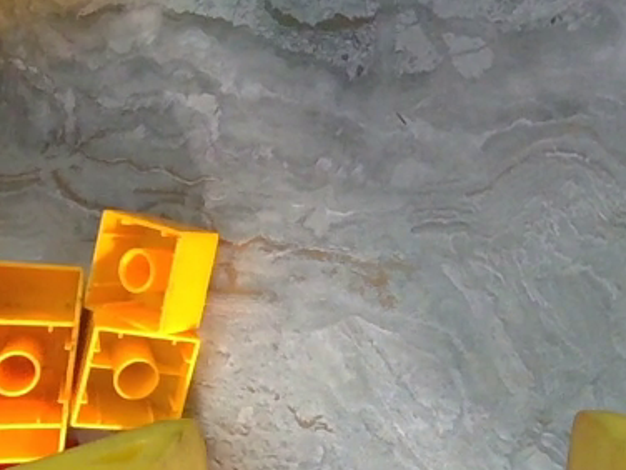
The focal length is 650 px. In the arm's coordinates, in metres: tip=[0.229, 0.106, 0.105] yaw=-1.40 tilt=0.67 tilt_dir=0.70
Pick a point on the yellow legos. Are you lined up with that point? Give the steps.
Yellow legos: at (97, 332)
Going straight down, the gripper lands at: (513, 367)
Offset right in the image ≈ -0.114 m
Offset up in the image ≈ 0.011 m
Image right, in the arm's axes = (cos(yaw), sin(yaw)) = (cos(-1.40), sin(-1.40)) = (0.170, -0.985)
Image up, in the arm's axes = (-sin(yaw), cos(yaw)) = (0.985, 0.170)
Move = offset right · image right + offset up · image up = -0.114 · (0.170, -0.985) + 0.011 · (0.985, 0.170) = (-0.009, 0.114) m
Goal = tip + move = (0.229, 0.106) + (-0.009, 0.114) = (0.220, 0.220) m
Length of the move = √((-0.009)² + 0.114²) = 0.114 m
Lined up (within 0.02 m)? 0.114 ≥ 0.02, so no
